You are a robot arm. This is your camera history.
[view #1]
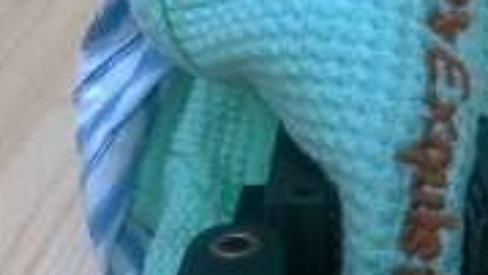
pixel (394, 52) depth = 7.9 centimeters
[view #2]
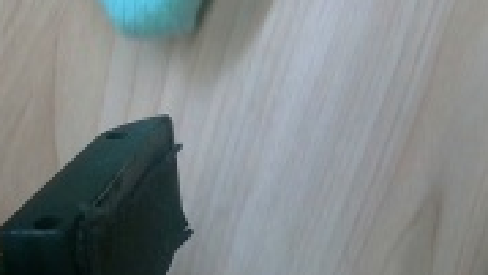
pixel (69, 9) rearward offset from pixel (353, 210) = 5.7 centimeters
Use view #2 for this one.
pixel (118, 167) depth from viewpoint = 9.1 centimeters
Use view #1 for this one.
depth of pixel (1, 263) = 17.9 centimeters
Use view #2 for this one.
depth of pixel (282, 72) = 17.2 centimeters
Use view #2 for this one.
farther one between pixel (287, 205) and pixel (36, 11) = pixel (36, 11)
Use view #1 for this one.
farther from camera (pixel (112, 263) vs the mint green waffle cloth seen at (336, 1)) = pixel (112, 263)
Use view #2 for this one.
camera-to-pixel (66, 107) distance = 20.2 centimeters
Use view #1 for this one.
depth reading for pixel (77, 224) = 17.7 centimeters
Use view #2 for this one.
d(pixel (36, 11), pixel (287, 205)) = 11.6 centimeters
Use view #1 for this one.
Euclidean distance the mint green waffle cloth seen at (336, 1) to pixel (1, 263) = 13.8 centimeters
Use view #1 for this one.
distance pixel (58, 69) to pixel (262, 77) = 12.5 centimeters
